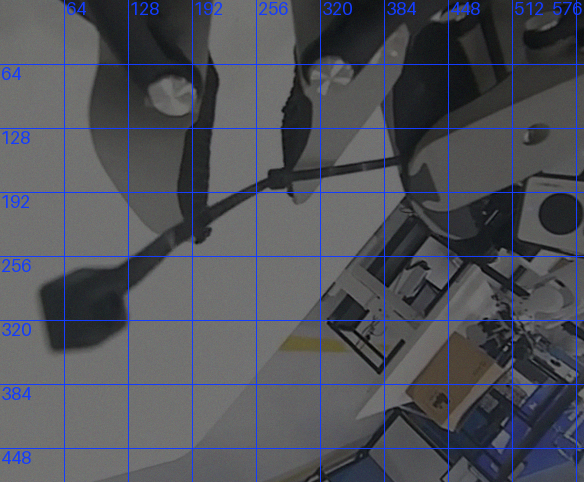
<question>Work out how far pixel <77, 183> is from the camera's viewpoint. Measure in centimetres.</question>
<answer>26.3</answer>
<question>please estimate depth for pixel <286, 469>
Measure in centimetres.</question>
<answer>363.2</answer>
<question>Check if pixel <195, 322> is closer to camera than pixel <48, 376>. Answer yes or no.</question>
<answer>no</answer>
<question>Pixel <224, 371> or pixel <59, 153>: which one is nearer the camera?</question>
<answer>pixel <59, 153></answer>
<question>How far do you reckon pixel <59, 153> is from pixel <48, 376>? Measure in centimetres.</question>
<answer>18.8</answer>
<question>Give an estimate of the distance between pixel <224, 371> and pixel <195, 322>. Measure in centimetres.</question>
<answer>13.0</answer>
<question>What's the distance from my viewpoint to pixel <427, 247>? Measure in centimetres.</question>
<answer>270.6</answer>
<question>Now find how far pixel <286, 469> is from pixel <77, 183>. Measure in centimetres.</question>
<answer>375.8</answer>
